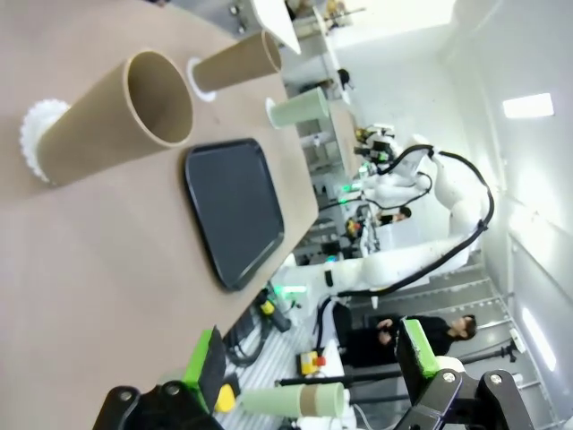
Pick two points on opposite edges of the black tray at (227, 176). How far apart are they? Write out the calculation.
True size ≈ 26.2 cm
Edges: (216, 143), (255, 270)
Apparent size = √((255 - 216)² + (270 - 143)²) = 133 px
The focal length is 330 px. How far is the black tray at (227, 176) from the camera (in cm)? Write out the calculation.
Depth = focal length × true size / apparent size = 330 × 26.2 / 133 = 65.0 cm
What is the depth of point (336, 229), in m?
2.71
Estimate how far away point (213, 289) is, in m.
0.52
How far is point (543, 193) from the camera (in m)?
2.39
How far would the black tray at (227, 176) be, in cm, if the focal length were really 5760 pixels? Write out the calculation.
Depth = focal length × true size / apparent size = 5760 × 26.2 / 133 = 1134.7 cm
